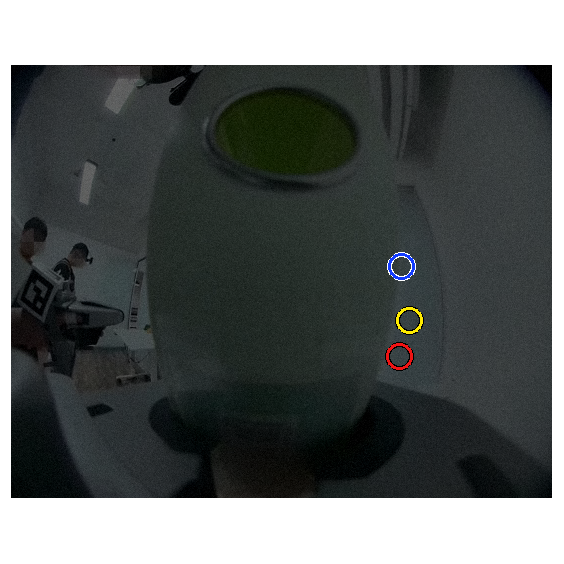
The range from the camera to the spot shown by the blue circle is 88.6 centimetres.
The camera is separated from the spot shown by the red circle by 74.6 centimetres.
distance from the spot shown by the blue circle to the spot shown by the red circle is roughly 59.8 centimetres
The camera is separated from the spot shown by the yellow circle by 78.0 centimetres.
